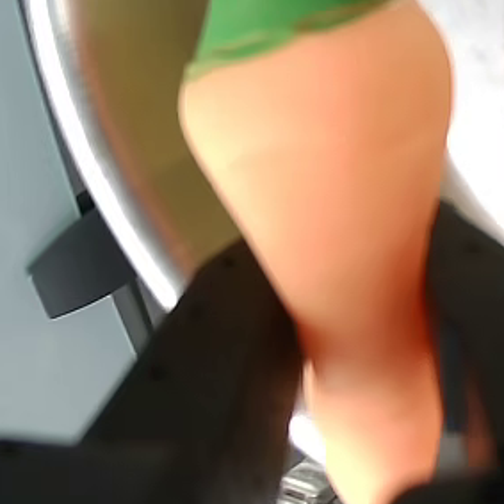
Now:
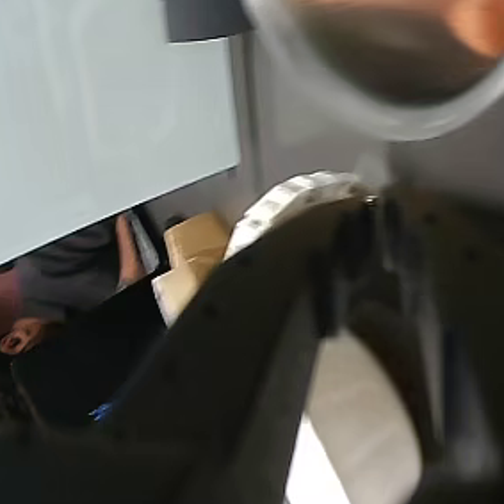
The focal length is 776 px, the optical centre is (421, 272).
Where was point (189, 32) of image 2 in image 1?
[66, 299]
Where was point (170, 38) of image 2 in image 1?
[55, 311]
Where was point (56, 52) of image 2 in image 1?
out of view
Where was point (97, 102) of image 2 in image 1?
out of view
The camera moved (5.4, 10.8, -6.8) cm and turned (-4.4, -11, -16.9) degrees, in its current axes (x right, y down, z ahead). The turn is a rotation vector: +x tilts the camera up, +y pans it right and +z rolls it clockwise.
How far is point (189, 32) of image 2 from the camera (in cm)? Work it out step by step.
Match in image 1: (66, 299)
Lens distortion: too large to triangulate
Depth ≈ 51.6 cm
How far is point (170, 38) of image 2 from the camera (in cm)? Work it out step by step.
Match in image 1: (55, 311)
Lens distortion: too large to triangulate
Depth ≈ 51.4 cm
